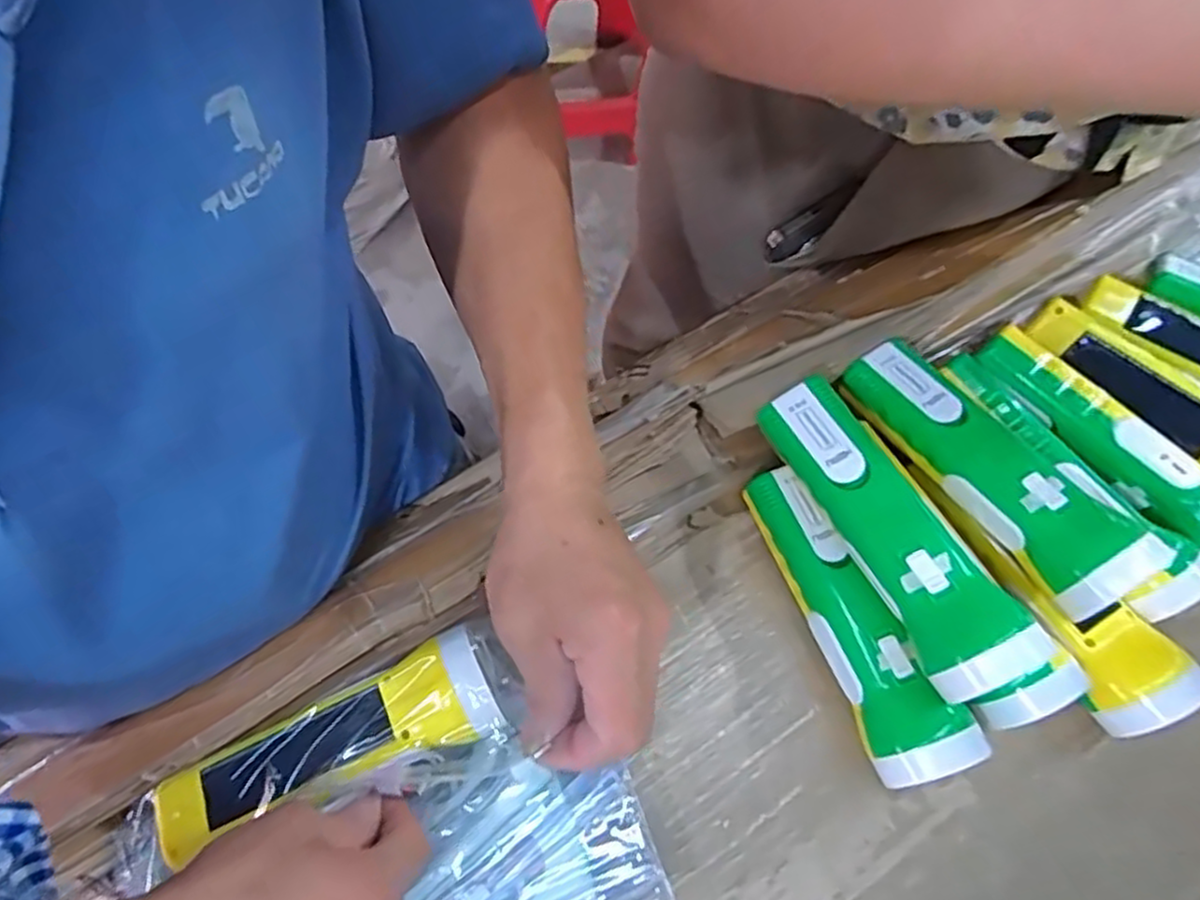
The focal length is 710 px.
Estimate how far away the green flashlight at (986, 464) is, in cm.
37.5
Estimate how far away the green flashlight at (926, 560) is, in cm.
35.8
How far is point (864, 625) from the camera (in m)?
0.355
